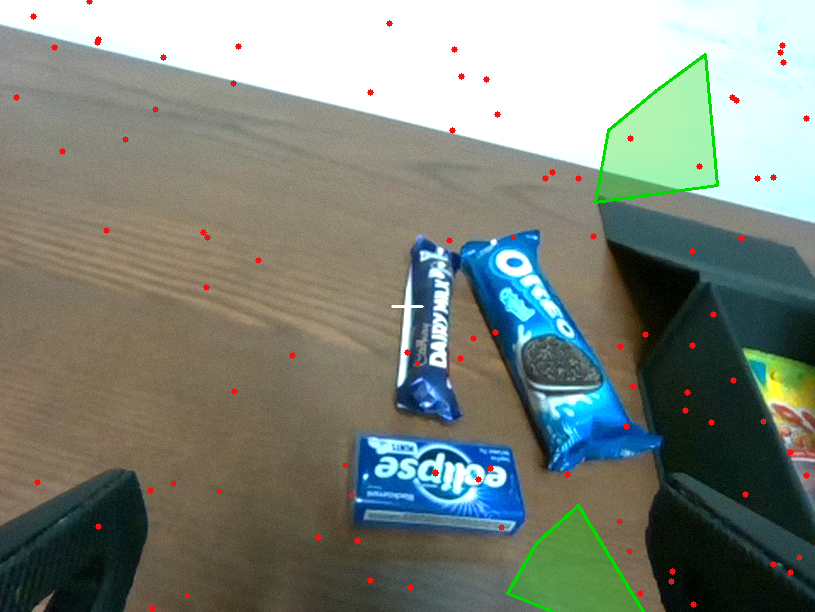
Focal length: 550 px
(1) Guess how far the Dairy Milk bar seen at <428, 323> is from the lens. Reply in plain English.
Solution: The estimated depth of the Dairy Milk bar seen at <428, 323> from the camera is 31.8cm.
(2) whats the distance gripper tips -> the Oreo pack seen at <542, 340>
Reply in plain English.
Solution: The Oreo pack seen at <542, 340> is located 23.0cm from the end effector's fingertips.
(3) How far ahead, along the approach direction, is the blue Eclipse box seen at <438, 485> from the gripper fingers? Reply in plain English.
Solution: For the fingertips to be even with the blue Eclipse box seen at <438, 485>, the arm must advance 11.5cm.
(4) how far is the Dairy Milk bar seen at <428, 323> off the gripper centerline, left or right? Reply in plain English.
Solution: Measured sideways from the fingers, the position of the Dairy Milk bar seen at <428, 323> is 2.1cm to the right.
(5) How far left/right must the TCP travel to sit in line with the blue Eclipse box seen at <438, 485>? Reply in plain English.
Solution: For the fingers to line up with the blue Eclipse box seen at <438, 485>, the hand should shift 2.1cm to the right.
